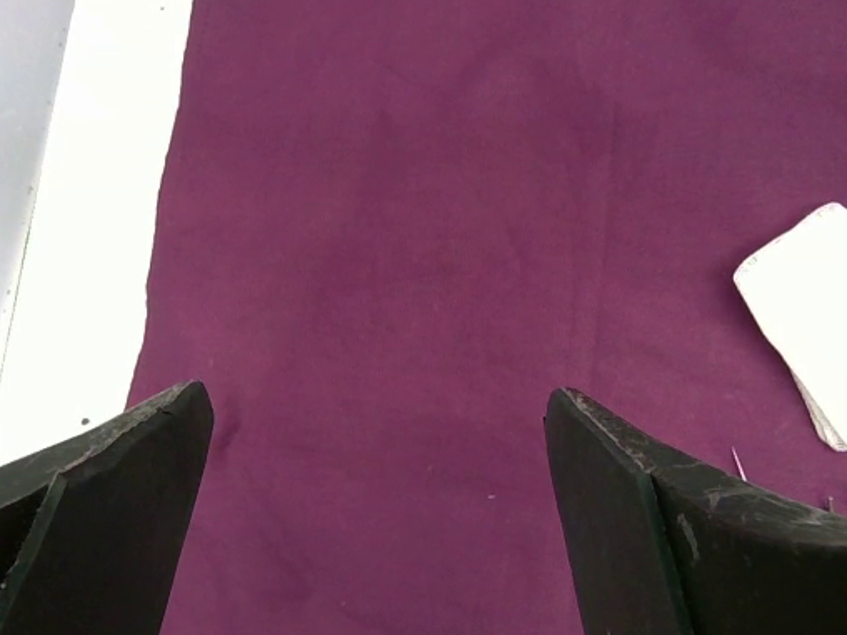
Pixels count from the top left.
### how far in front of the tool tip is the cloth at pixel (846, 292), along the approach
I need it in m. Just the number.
0.058

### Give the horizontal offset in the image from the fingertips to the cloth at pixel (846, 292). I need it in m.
0.147 right

